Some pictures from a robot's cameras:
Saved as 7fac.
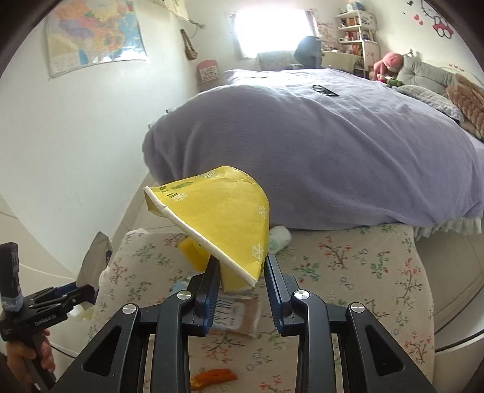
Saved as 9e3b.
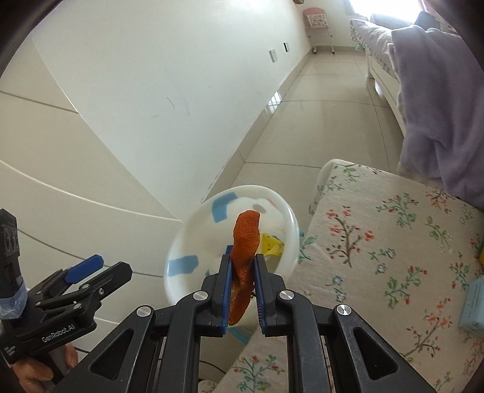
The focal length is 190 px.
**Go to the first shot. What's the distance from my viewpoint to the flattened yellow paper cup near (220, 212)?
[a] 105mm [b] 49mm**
[a]

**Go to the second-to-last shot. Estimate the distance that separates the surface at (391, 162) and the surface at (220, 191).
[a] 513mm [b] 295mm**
[b]

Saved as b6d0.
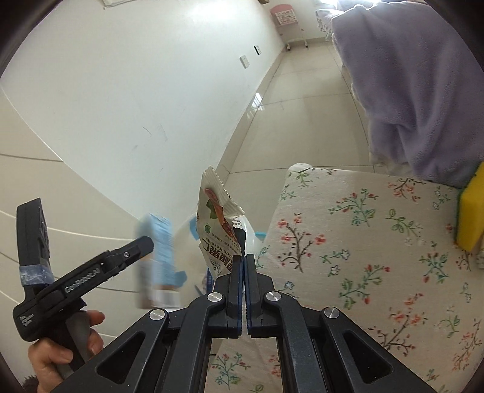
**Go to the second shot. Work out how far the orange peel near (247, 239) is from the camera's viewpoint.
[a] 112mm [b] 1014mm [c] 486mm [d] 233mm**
[a]

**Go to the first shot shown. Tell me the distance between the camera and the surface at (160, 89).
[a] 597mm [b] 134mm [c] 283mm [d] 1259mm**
[d]

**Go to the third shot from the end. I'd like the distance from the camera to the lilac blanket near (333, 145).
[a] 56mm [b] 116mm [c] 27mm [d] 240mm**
[d]

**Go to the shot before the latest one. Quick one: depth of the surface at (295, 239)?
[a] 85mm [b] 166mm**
[b]

